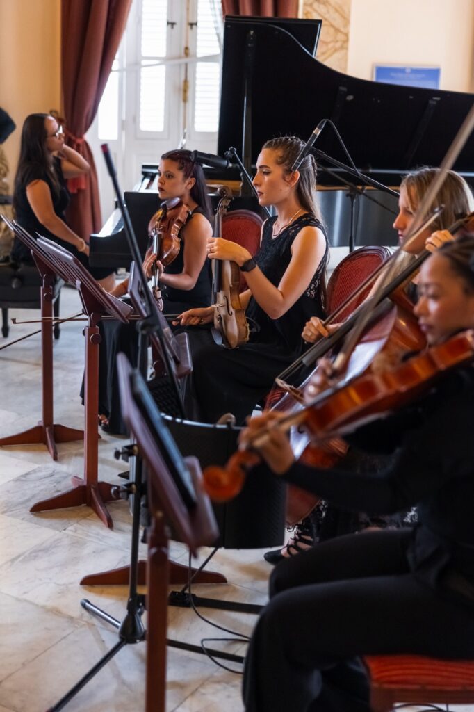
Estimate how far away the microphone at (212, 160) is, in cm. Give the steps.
Edge pixels: (192, 157), (232, 165)
Real span across the line of sight ≈ 15.5 cm
Span in pixels = √((232 - 192)² + (165 - 157)²) = 41 px
Focal length ≈ 800 px
Distance from the camera = focal length × real span / span in pixels = 800 × 15.5 / 41 = 302.4 cm
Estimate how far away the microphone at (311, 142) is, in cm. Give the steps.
Edge pixels: (323, 119), (294, 171)
Real span across the line of sight ≈ 19.2 cm
Span in pixels = √((323 - 294)² + (171 - 119)²) = 60 px
Distance from the camera = focal length × real span / span in pixels = 800 × 19.2 / 60 = 256.0 cm
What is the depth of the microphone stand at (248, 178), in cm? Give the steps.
Edge pixels: (227, 149), (271, 215)
Real span across the line of sight ≈ 33.8 cm
Span in pixels = √((271 - 227)² + (215 - 149)²) = 79 px
Distance from the camera = focal length × real span / span in pixels = 800 × 33.8 / 79 = 342.3 cm
